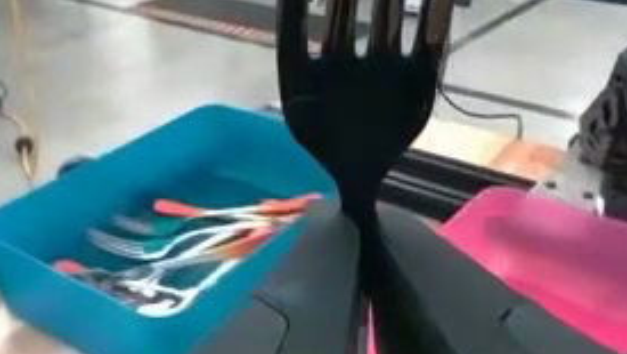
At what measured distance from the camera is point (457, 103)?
9.606 ft

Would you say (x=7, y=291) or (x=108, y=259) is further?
(x=108, y=259)

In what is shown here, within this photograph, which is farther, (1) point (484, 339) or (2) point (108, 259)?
(2) point (108, 259)

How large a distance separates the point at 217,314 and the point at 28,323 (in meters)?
0.15

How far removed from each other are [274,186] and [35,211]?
0.689 ft

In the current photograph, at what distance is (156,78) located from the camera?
10.885 ft

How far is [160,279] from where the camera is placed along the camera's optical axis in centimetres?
53.7

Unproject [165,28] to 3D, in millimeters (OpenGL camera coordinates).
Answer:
(-803, 803, -3922)

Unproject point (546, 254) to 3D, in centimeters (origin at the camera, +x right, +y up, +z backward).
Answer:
(16.2, -5.3, -52.6)

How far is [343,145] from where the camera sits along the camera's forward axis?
100 millimetres

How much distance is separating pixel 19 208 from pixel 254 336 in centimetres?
49.8

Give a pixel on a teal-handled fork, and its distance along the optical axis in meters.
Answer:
[359,117], 0.098 meters

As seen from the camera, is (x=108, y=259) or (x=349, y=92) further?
(x=108, y=259)

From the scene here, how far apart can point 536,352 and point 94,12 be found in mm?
4465

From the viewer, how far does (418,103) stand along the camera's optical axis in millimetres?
98

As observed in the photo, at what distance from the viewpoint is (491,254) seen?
21.21 inches

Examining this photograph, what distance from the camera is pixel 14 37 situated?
3.80 metres

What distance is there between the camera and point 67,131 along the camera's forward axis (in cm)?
283.3
